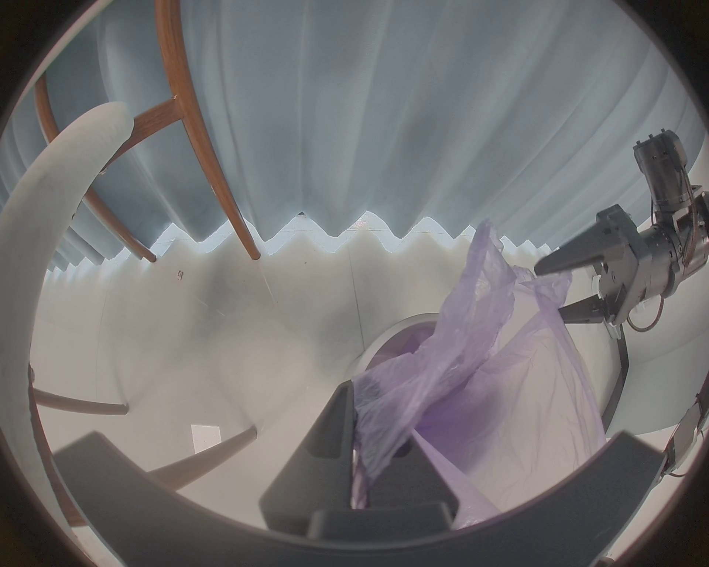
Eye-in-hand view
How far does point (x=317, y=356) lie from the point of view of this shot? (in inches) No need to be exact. 17 in
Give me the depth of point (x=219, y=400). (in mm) 336 mm
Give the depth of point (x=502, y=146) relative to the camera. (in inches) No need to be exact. 13 in
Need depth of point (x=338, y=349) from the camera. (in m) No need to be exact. 0.44 m
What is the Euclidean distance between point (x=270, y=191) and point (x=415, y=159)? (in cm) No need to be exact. 35 cm
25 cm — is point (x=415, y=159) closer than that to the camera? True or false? false
